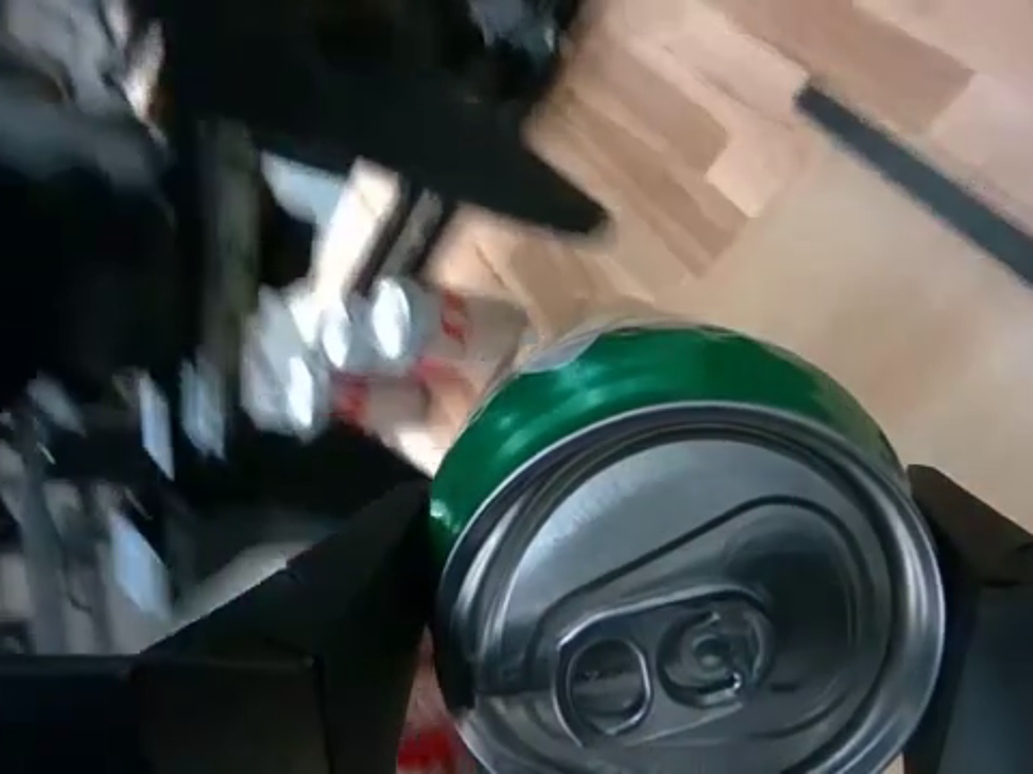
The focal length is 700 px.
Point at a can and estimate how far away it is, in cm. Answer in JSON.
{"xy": [687, 626], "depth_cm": 7.4}
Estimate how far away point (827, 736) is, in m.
0.075
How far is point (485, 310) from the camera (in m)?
0.555
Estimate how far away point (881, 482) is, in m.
0.072
